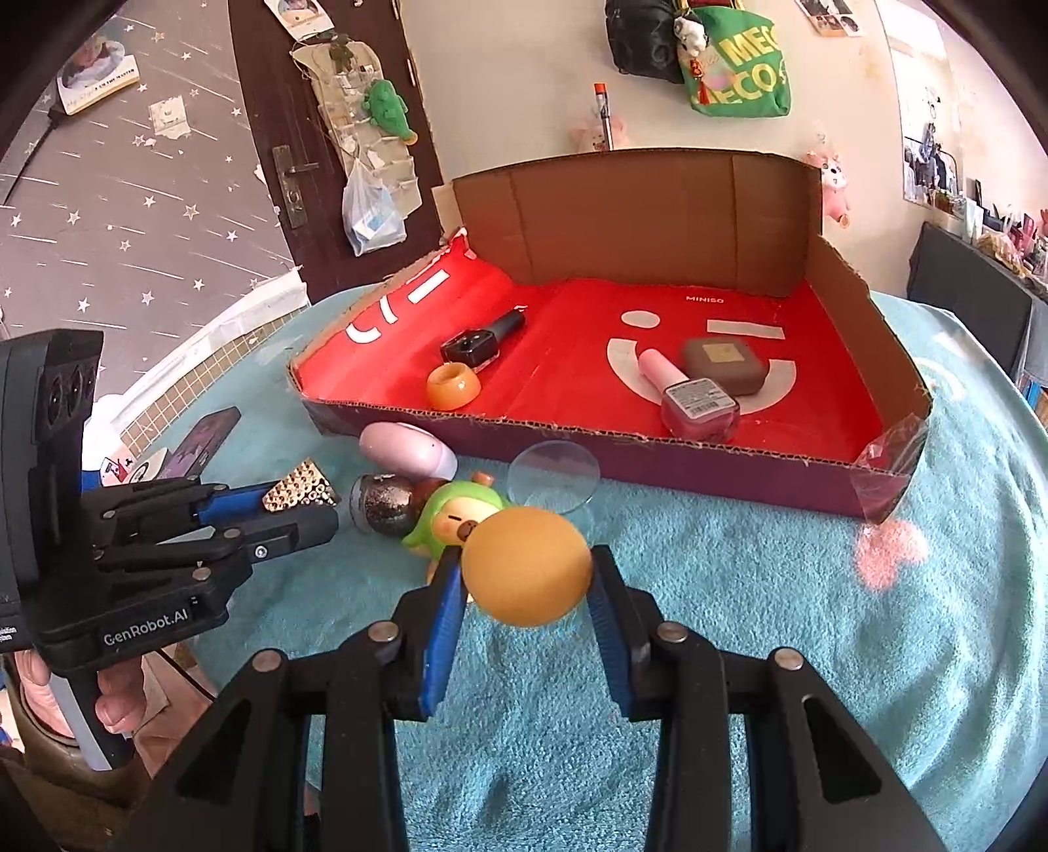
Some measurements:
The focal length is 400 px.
distance the red box at column 623, row 252 to the orange ball at column 525, row 560 (mm): 339
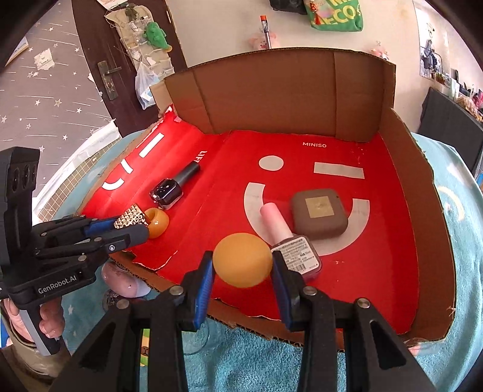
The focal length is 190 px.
distance the orange ball at column 242, row 256 to the pink nail polish bottle at column 299, row 253 (mm): 45
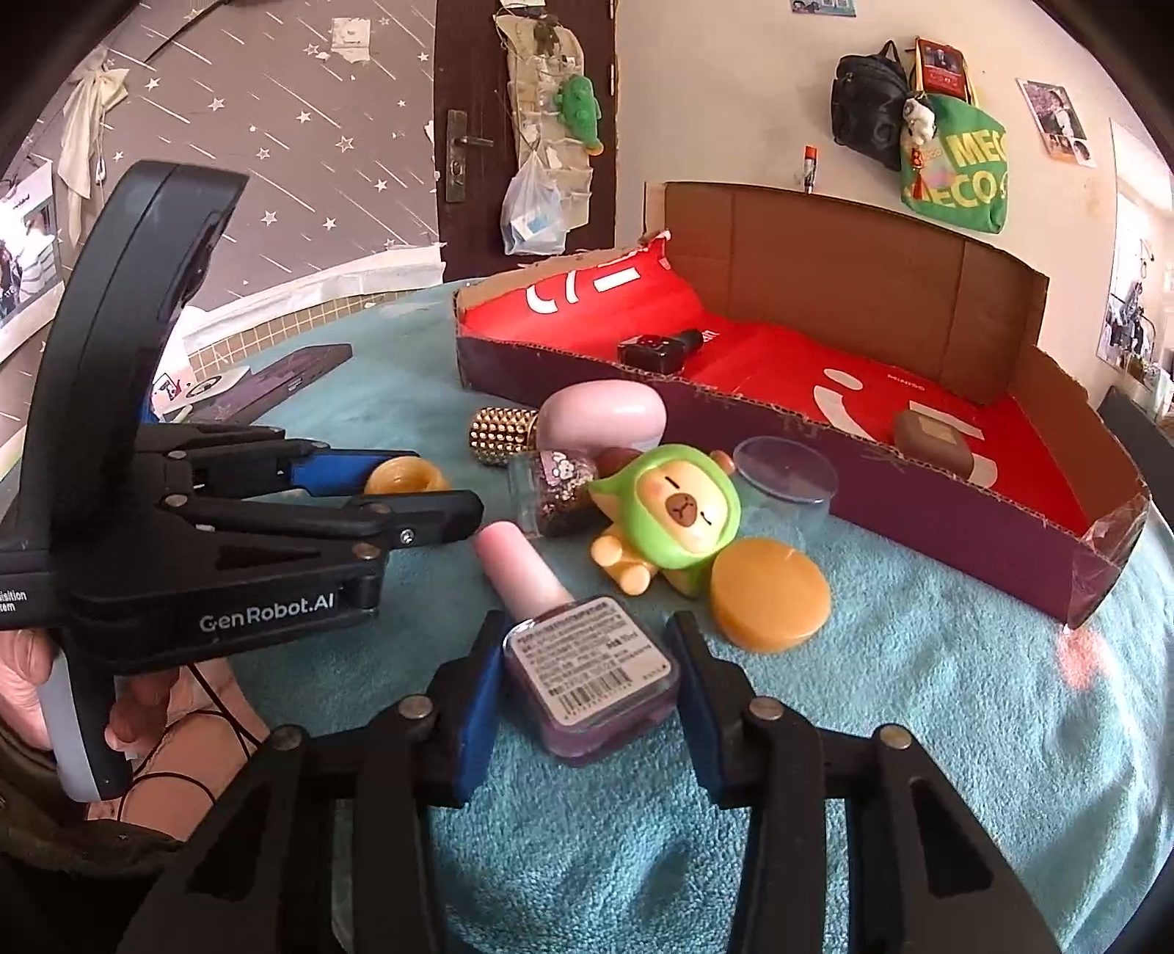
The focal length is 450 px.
distance the cardboard box at column 894, row 289 to the orange disc at column 768, row 594 (mm): 335
